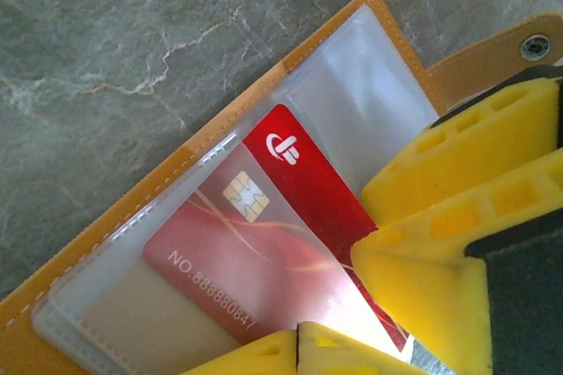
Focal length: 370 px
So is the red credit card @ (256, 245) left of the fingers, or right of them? left
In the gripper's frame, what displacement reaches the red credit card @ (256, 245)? left 1.2 cm; up 2.4 cm; forward 0.8 cm
